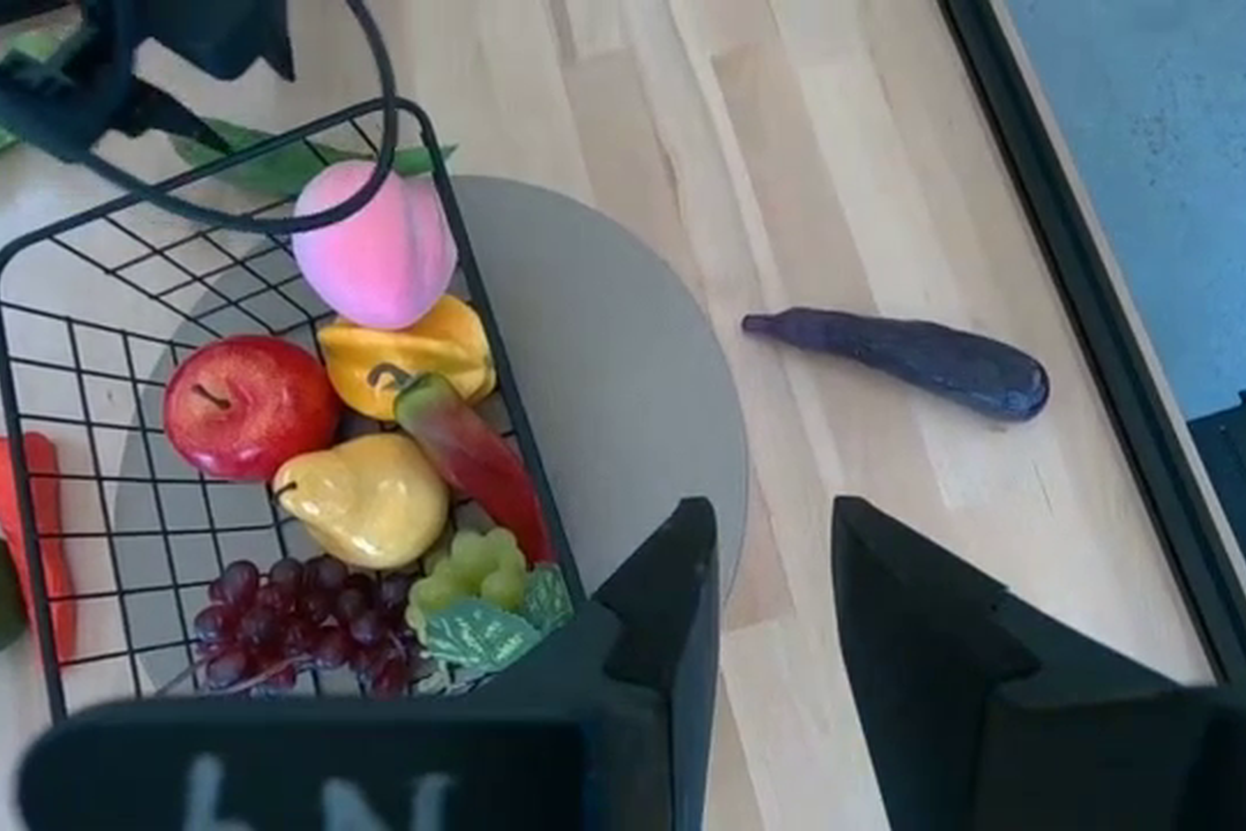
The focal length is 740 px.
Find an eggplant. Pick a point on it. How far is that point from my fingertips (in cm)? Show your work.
Where the fingertips would meet: at (758, 536), depth ~ 10.9 cm
Eggplant: at (944, 358), depth ~ 39.1 cm
Forward = object depth - fingertip depth = 39.1 - 10.9 = 28.2 cm
Right of the fingertips ~ 12.6 cm
Down from the fingertips ~ -4.5 cm
Total distance = sqrt(forward**2 + right**2 + down**2) = sqrt(28.2**2 + 12.6**2 + (-4.5)**2) = 31.2 cm
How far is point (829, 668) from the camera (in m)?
0.39
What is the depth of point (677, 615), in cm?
7.3
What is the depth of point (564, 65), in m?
0.48
